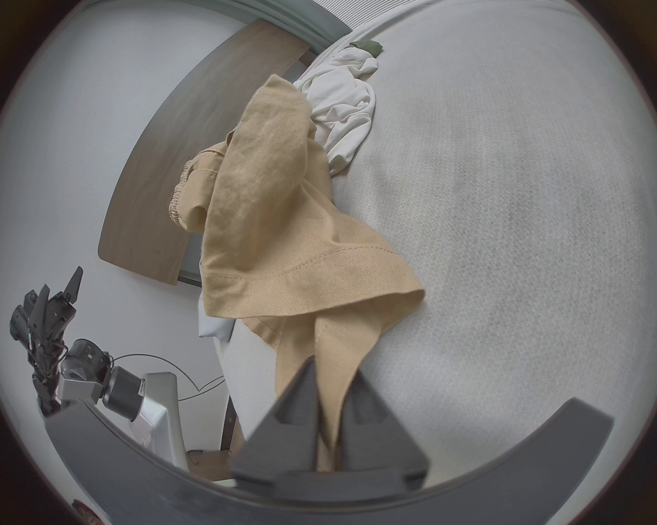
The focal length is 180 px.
The spot at x=321, y=151 — depth? Measure in mm. A rough figure will do. Number only.
129
Which is closer: the spot at x=365, y=161, the spot at x=432, y=182?
spot at x=432, y=182
Camera distance of the spot at x=350, y=209? Measure in mm. A rough figure will do. Number only.
124
Need to know the nearer one: the spot at x=454, y=121 or the spot at x=235, y=342.
spot at x=454, y=121
What is the distance between the camera and the spot at x=392, y=366? Measure in mm. A rough figure will do. Number only.
73
